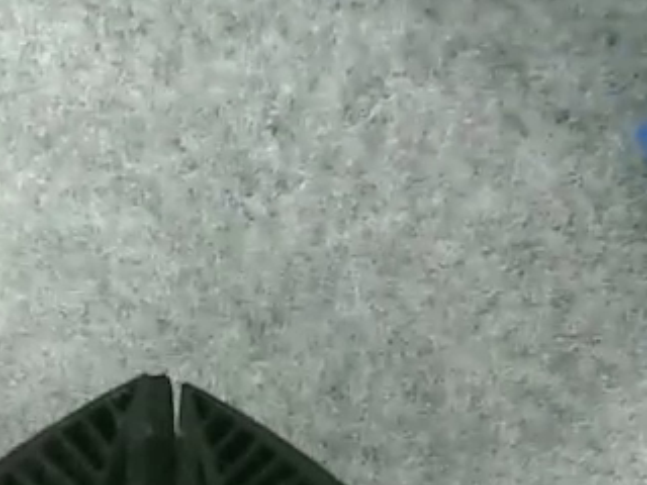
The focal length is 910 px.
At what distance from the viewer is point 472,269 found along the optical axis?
0.662 feet

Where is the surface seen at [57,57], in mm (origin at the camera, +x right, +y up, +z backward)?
(-52, 36, -176)

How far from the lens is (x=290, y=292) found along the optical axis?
0.660 ft

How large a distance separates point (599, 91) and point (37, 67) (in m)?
0.110

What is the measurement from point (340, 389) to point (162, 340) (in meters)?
0.042

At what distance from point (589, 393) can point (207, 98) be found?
11.3 centimetres

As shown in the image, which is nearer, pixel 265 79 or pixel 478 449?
pixel 265 79

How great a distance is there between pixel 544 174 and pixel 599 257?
0.080 feet

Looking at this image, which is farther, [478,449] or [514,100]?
[478,449]

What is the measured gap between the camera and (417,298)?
0.204 meters

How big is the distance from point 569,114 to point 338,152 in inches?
1.78

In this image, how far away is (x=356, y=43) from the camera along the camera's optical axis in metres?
0.176

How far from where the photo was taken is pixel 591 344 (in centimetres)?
21.4

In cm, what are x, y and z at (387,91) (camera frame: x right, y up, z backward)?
(1.2, 3.0, -18.1)

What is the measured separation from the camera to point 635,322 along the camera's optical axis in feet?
0.693

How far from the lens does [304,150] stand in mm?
187

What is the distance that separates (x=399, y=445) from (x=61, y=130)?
106 mm

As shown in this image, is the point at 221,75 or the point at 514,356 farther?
the point at 514,356

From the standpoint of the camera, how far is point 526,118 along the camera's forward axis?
0.606 feet

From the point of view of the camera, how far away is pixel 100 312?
20.0cm

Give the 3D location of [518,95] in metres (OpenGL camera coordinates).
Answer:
(0.038, 0.028, -0.182)
